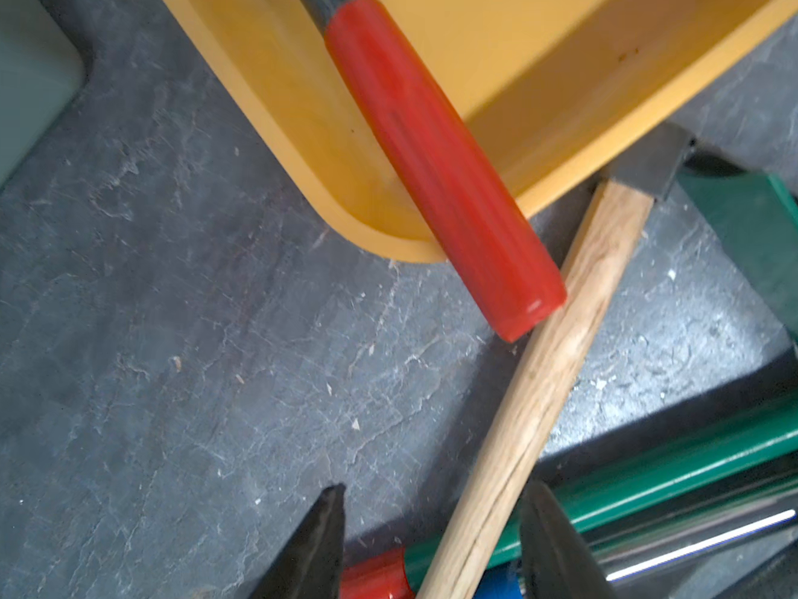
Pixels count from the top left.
Measured left/right from the fingertips, the hammer at (530,385) sits 47 millimetres right.
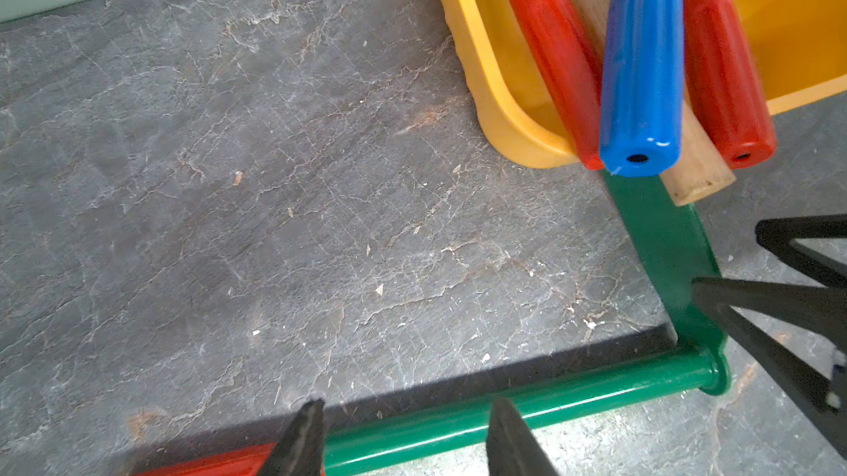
Measured left/right from the fingertips, the green shaft at (562,400) sits 88 millimetres right.
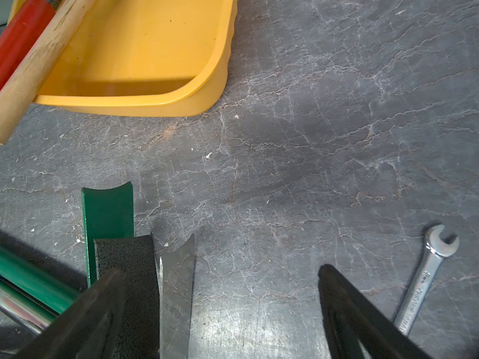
Measured left/right from the fingertips, the wooden handle at (43,51) sits 165 millimetres left.
